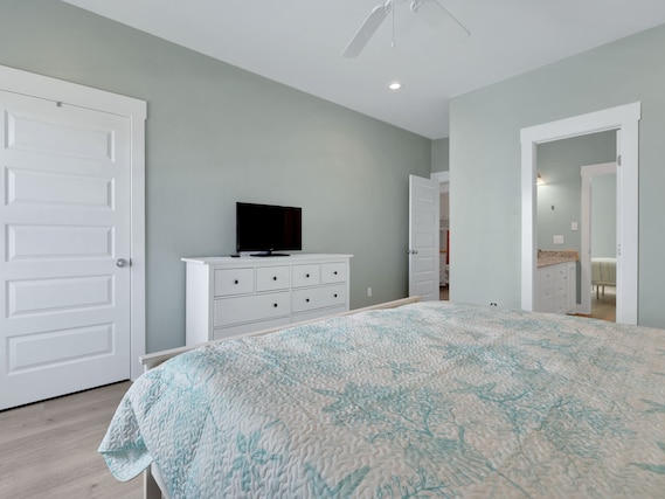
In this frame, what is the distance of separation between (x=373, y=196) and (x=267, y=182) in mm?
1680

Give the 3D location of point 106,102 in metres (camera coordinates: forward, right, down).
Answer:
(2.42, -1.65, -1.07)

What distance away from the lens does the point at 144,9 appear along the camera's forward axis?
2324 millimetres

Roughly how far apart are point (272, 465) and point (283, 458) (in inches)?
1.1

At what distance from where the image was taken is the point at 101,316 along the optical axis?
242 centimetres

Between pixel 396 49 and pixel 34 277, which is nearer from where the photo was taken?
pixel 34 277

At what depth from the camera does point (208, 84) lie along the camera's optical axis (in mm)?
2957

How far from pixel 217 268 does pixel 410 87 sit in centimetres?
269

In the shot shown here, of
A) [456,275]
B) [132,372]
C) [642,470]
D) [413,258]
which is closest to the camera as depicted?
[642,470]

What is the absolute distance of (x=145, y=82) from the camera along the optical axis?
8.58 ft

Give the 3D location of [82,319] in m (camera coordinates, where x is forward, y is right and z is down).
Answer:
(2.35, -1.78, 0.50)

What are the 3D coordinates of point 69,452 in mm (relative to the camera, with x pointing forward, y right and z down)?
(1708, -1366, 1055)

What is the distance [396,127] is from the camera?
485cm

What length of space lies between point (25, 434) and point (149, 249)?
4.41ft

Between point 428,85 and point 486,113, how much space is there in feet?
2.18

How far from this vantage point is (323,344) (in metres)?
1.24

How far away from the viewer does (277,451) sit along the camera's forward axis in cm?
65

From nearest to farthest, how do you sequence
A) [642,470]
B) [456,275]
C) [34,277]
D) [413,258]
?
[642,470]
[34,277]
[456,275]
[413,258]

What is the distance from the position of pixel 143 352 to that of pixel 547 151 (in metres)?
5.82

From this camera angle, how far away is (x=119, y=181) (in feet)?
8.16

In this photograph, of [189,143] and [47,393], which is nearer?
[47,393]

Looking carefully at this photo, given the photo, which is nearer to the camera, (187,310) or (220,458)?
(220,458)

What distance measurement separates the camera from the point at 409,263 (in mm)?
4933
